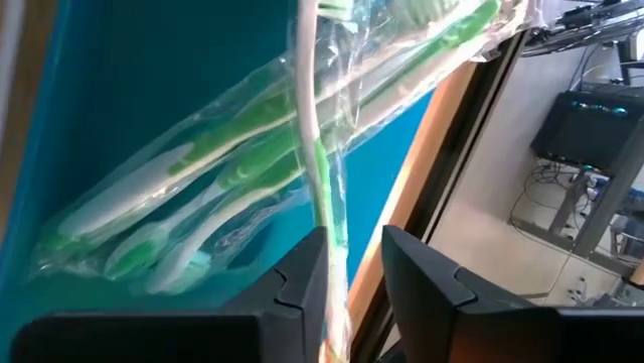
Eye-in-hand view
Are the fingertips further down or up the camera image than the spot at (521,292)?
up
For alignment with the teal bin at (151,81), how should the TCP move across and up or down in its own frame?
7.3cm to the left and 4.9cm up
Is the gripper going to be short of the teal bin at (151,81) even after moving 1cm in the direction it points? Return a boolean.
true
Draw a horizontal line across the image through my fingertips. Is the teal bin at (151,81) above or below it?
above
